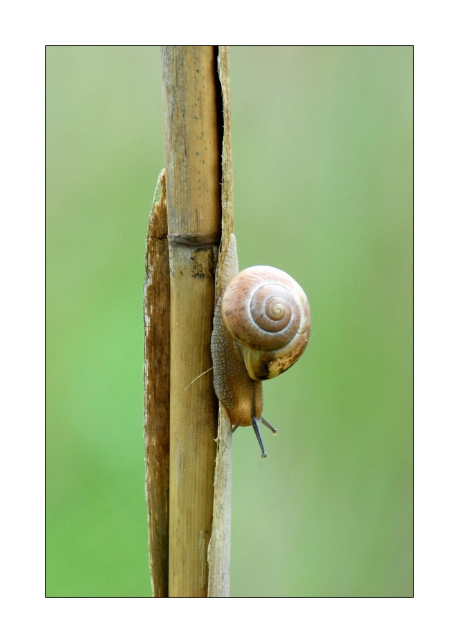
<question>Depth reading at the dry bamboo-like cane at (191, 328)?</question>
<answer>Looks like 14.4 centimetres.</answer>
